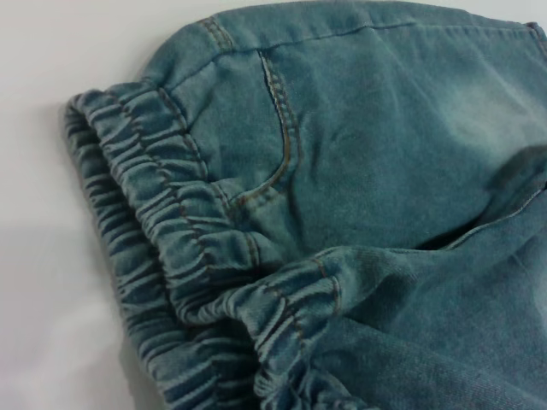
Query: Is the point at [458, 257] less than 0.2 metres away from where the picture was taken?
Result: No
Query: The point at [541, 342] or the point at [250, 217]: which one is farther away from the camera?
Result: The point at [541, 342]
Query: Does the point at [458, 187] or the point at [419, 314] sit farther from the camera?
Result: The point at [458, 187]
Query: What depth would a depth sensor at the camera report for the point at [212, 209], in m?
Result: Around 0.222 metres
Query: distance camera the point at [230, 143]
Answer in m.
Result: Around 0.257 metres
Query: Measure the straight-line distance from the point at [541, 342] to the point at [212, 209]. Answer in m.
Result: Around 0.215 metres
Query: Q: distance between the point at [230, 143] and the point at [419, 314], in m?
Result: Around 0.129 metres
